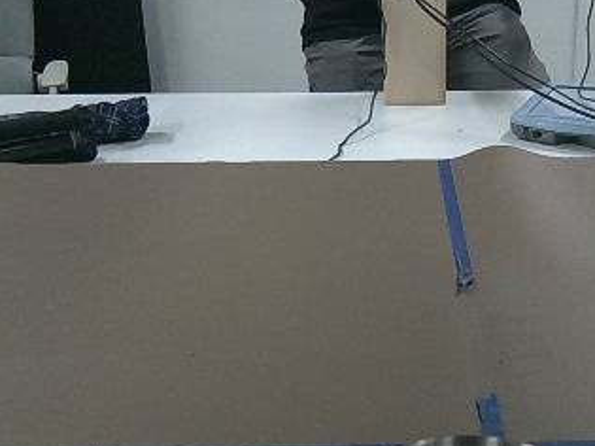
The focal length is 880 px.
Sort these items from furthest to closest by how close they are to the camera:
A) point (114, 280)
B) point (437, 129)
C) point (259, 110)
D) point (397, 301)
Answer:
point (259, 110)
point (437, 129)
point (114, 280)
point (397, 301)

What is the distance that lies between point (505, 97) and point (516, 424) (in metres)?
1.031

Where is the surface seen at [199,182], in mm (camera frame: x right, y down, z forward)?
(-77, -32, 710)

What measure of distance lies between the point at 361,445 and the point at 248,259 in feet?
0.689

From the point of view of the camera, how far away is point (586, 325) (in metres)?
0.453

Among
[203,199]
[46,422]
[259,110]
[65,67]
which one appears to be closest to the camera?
[46,422]

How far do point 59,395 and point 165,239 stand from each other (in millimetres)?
191

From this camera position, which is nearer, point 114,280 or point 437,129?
point 114,280

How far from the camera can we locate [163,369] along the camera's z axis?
1.454ft

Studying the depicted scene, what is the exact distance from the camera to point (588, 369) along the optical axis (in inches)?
16.28

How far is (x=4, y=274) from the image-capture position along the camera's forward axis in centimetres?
56.1

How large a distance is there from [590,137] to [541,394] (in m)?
0.733

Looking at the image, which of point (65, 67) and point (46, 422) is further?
point (65, 67)

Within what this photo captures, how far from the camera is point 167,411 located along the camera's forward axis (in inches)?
16.02

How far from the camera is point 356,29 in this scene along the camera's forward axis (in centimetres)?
163.4

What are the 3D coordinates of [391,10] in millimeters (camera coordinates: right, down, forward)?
(138, -310, 1277)

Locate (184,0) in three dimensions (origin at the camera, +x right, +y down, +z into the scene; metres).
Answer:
(-0.318, -0.632, 2.573)

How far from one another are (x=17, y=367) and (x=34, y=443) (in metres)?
0.069

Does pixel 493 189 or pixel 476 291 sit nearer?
pixel 476 291

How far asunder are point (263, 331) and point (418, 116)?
2.773 ft

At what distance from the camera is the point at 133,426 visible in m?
0.398

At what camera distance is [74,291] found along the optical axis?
532 mm

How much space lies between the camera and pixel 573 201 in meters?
0.624
